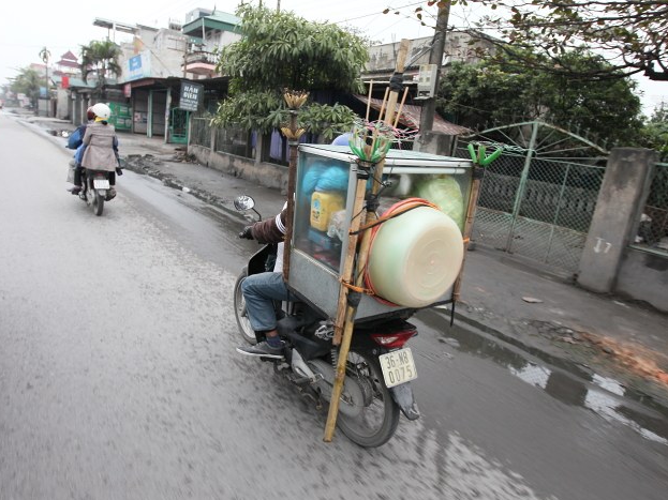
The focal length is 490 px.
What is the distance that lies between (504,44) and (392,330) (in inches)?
245

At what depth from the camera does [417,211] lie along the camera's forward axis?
2.35m

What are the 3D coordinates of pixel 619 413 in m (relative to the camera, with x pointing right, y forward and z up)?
(2.09, 3.57, -1.20)

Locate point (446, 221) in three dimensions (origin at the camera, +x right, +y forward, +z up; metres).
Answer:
(0.54, 2.35, 0.14)

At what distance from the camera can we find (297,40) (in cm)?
943

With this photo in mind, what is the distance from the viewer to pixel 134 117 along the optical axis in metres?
29.9

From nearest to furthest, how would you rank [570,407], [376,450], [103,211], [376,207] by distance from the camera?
[376,207]
[376,450]
[570,407]
[103,211]

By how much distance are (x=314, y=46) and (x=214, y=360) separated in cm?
775

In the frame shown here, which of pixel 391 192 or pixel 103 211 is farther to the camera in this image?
pixel 103 211

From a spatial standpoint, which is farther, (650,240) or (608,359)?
(650,240)

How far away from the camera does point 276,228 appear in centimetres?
324

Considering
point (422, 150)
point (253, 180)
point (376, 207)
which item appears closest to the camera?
point (376, 207)

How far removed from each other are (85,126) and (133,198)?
1894 millimetres

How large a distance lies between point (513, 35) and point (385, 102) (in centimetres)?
541

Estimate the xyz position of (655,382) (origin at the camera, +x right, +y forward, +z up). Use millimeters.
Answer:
(2695, 4089, -1113)

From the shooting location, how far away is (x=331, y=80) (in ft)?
33.8

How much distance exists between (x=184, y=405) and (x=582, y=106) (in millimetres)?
11897

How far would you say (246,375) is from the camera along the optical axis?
3.33 metres

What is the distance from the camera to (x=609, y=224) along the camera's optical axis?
20.3 feet

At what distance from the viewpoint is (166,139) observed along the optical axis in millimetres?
24138

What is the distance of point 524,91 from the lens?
12030mm

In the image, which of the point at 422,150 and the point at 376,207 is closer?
the point at 376,207

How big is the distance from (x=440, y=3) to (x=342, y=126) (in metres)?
3.26
